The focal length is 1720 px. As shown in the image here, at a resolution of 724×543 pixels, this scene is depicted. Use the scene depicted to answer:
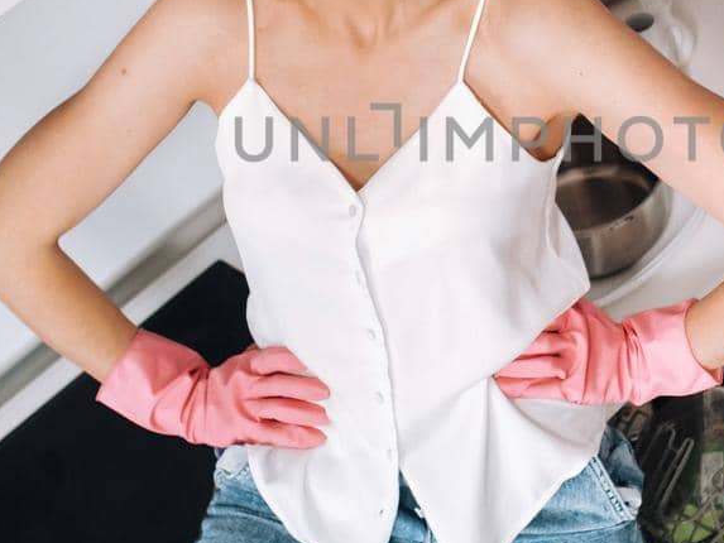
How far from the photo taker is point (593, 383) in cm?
156

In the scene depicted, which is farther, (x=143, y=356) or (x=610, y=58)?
(x=143, y=356)

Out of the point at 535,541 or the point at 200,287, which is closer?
the point at 535,541

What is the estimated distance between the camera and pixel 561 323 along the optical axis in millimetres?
1564

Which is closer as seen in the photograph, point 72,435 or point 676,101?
point 676,101

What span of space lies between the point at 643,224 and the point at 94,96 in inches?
22.0

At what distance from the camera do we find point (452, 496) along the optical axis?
5.10 ft

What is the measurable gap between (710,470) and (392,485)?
13.7 inches

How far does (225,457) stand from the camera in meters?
1.70

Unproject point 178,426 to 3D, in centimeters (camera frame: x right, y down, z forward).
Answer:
(-17, 15, 169)

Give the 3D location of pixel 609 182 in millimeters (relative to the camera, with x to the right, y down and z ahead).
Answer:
(281, -100, 1940)

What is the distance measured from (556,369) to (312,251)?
0.80 feet

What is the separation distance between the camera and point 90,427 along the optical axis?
1.96 m

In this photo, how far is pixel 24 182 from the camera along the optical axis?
63.5 inches

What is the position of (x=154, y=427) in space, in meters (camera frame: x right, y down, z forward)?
(-0.20, 0.15, 1.70)

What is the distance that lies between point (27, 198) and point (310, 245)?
0.29 m

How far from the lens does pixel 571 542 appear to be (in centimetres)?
158

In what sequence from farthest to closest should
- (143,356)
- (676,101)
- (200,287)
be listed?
(200,287) → (143,356) → (676,101)

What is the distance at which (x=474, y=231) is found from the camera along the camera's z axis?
1.48 meters

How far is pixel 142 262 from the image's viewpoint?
207 centimetres

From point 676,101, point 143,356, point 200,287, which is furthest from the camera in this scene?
point 200,287

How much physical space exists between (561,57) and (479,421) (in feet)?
1.11

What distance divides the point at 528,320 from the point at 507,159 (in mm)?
151
